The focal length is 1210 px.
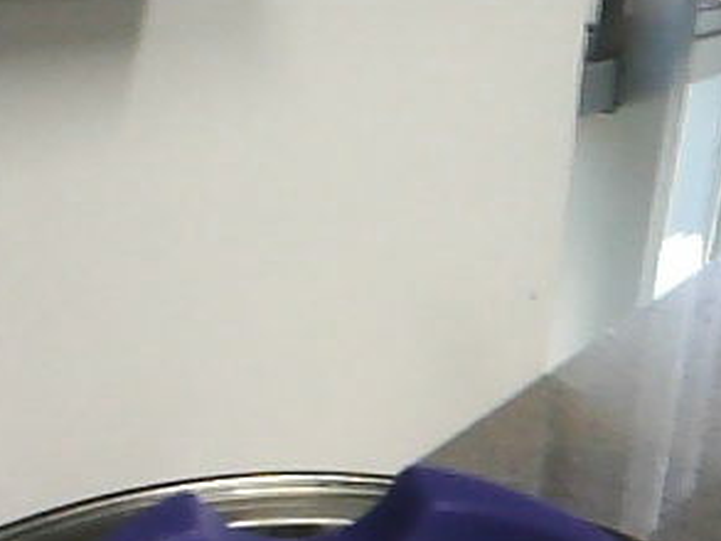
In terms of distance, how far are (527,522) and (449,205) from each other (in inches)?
21.08

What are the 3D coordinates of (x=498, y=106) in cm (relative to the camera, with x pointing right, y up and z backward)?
(7.6, 8.9, -67.1)

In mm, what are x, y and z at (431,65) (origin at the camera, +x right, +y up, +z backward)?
(35, 100, -602)

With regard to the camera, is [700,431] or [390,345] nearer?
[390,345]

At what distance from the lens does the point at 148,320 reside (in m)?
0.467

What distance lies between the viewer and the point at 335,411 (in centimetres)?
59.8

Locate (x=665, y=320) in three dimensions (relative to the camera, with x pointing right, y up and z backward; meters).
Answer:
(0.234, -0.039, -0.926)

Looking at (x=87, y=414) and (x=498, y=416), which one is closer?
(x=87, y=414)

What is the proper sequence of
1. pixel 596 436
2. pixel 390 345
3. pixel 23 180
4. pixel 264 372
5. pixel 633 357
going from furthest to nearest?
pixel 633 357 → pixel 596 436 → pixel 390 345 → pixel 264 372 → pixel 23 180

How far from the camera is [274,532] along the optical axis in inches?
7.14

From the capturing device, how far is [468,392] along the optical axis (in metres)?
0.723

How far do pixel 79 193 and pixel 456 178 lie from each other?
0.889 feet

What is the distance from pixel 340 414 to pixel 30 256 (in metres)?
0.231

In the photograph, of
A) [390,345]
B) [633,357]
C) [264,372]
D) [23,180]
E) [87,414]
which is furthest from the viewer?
[633,357]

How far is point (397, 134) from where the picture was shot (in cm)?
58.9

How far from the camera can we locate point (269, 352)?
539mm

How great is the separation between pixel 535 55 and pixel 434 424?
217mm

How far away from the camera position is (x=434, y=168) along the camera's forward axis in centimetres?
62.7

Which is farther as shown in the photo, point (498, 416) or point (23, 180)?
point (498, 416)

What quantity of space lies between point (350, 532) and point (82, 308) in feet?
1.082

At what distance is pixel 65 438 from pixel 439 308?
0.275m

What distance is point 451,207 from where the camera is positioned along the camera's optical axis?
65.2 cm

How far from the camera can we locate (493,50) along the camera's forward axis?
652mm
